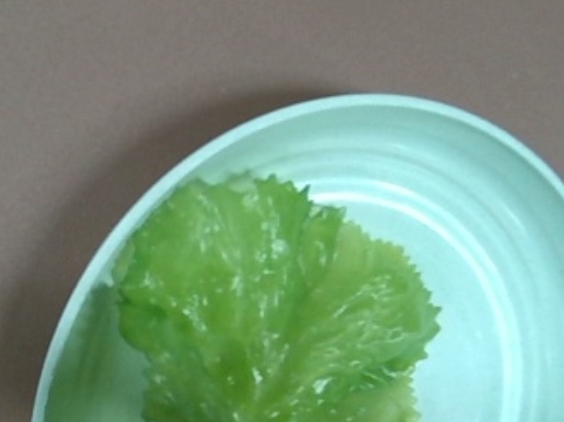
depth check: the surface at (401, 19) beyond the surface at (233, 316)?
Yes.
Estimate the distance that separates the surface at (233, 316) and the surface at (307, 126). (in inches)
2.4 inches.
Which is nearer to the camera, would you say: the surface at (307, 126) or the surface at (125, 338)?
The surface at (125, 338).
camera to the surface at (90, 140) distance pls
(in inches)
7.4 inches.
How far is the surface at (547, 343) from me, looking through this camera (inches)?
9.3 inches.
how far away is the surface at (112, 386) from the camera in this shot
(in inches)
7.1 inches.
